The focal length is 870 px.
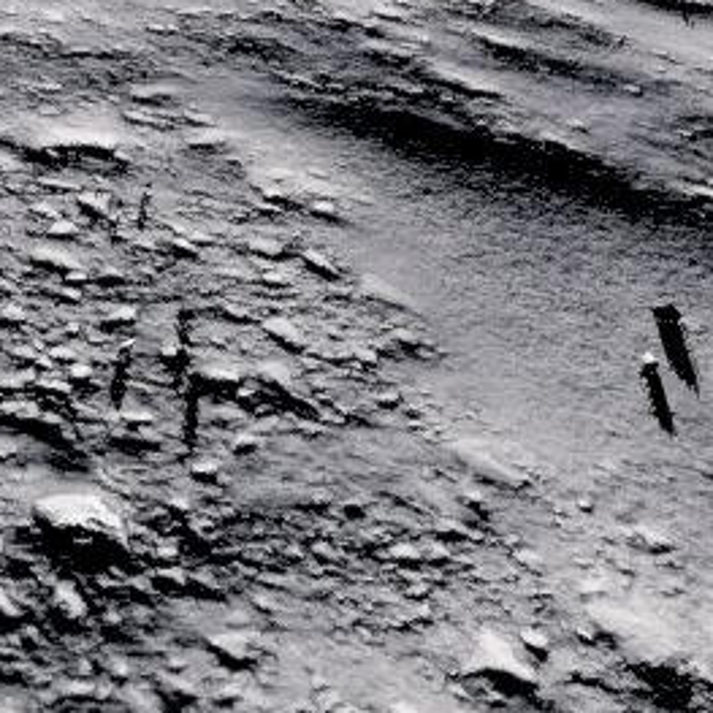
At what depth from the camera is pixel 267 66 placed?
79.1 inches

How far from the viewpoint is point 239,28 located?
2.15 m

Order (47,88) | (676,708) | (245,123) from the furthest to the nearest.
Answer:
1. (245,123)
2. (47,88)
3. (676,708)

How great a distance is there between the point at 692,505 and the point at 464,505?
33cm

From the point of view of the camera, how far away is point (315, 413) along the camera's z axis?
44.4 inches

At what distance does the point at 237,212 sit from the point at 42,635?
2.87 ft

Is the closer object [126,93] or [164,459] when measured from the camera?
[164,459]

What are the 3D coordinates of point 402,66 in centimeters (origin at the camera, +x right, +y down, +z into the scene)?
(9, -70, 226)

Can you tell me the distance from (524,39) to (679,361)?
149 centimetres

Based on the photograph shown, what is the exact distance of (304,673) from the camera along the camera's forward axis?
82 cm

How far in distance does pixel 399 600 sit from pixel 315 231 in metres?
0.74

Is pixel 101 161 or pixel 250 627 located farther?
pixel 101 161

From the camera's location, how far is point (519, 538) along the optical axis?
1077 mm

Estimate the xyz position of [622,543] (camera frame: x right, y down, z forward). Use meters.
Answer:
(0.31, 0.23, 1.13)

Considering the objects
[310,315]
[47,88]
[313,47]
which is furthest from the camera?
[313,47]

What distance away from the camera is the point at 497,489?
1.13 m

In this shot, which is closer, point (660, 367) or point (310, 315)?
point (310, 315)

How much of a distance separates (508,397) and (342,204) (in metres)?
0.50

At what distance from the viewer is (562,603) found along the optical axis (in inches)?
40.1

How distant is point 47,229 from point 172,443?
0.46 m

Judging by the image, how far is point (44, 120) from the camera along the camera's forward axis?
59.4 inches

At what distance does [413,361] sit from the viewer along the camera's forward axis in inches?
50.7

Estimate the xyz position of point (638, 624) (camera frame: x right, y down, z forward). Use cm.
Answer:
(30, 30, 103)
